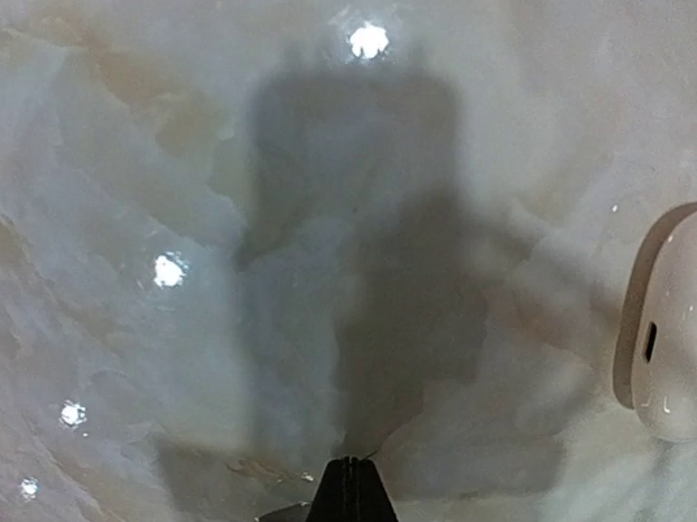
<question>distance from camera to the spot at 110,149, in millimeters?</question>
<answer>Roughly 76 millimeters from the viewpoint.</answer>
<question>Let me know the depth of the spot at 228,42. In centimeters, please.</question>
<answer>About 6.9 centimeters.</answer>
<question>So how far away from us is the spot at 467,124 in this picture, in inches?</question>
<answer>Approximately 2.9 inches.</answer>
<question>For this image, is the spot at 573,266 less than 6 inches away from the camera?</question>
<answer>Yes.</answer>
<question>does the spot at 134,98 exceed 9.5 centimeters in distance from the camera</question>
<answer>No.</answer>
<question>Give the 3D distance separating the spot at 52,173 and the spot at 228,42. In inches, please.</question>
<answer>Approximately 1.8 inches.</answer>
